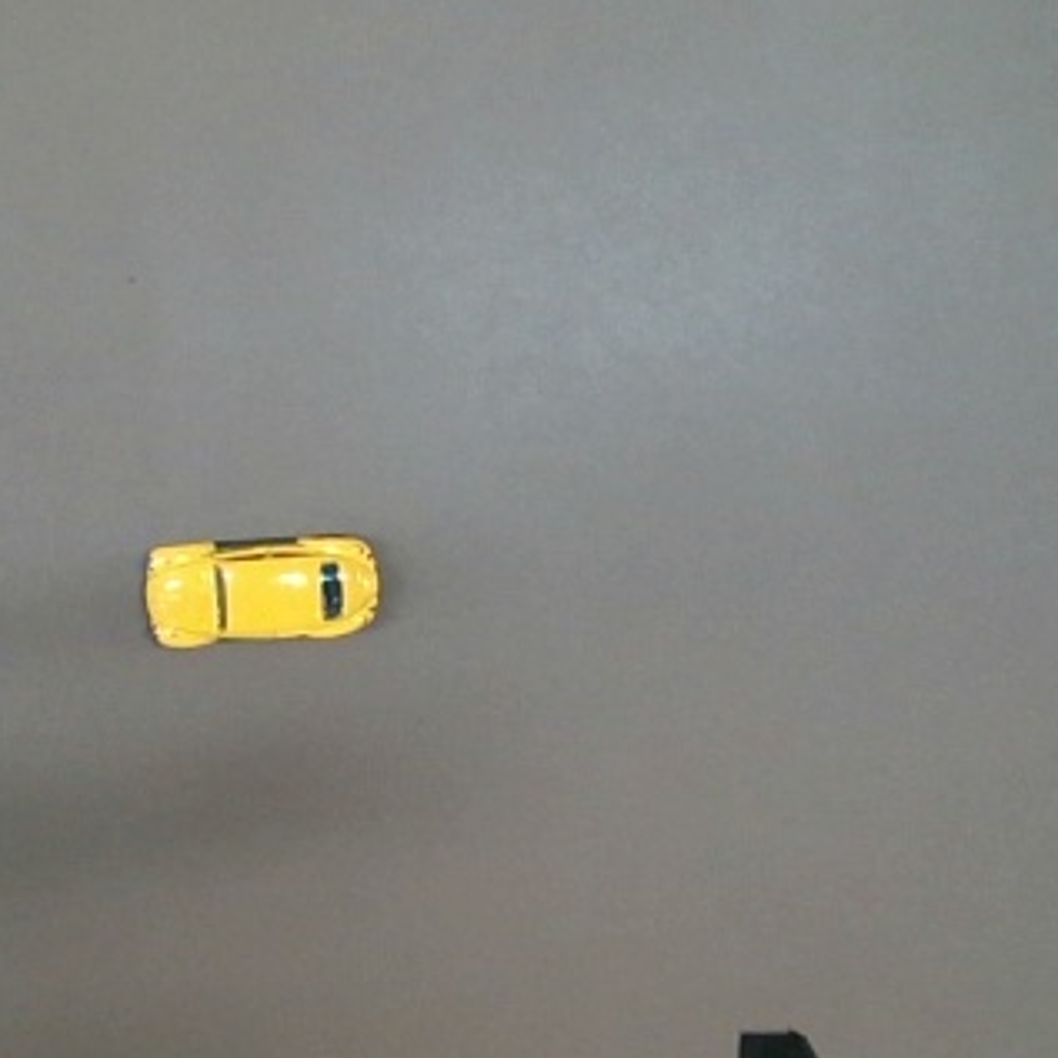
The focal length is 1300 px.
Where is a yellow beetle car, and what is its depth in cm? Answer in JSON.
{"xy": [275, 589], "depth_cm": 56.5}
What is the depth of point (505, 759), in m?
0.616
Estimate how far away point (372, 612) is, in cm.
58.8
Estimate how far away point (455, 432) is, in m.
0.597
